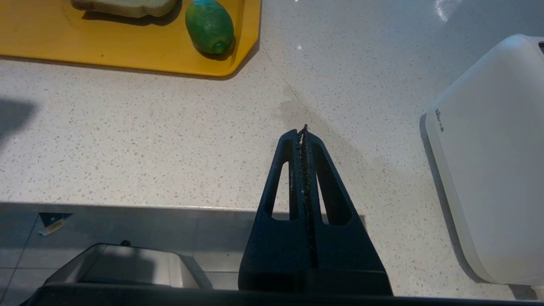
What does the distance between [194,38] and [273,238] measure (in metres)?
0.35

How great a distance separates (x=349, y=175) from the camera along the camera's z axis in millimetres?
306

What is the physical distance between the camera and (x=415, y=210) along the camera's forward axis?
294mm

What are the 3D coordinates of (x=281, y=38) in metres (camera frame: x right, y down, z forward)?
(0.011, -0.166, 0.392)

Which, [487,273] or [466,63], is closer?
[487,273]

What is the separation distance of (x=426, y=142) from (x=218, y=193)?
0.26 m

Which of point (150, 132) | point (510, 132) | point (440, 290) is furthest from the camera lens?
point (150, 132)

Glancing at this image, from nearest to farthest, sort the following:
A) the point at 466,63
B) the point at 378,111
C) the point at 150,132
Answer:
the point at 150,132 < the point at 378,111 < the point at 466,63

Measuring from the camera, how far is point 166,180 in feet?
0.95

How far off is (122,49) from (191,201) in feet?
0.81

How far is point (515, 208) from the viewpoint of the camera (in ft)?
0.74

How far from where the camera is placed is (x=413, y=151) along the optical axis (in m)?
0.33

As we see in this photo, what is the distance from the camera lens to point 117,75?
34.4cm

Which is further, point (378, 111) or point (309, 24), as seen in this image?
point (309, 24)

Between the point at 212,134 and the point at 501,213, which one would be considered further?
the point at 212,134

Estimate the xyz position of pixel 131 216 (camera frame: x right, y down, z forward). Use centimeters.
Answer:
(-15.1, 6.6, 28.8)

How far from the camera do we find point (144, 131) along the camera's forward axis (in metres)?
0.31

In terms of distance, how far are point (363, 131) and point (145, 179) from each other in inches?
10.02

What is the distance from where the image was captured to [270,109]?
33.9cm

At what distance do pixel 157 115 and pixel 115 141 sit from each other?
5.4 centimetres

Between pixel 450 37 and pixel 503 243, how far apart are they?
330 millimetres

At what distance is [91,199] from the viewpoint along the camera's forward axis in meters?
0.27

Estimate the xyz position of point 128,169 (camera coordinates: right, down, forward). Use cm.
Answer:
(-15.4, 1.7, 29.0)
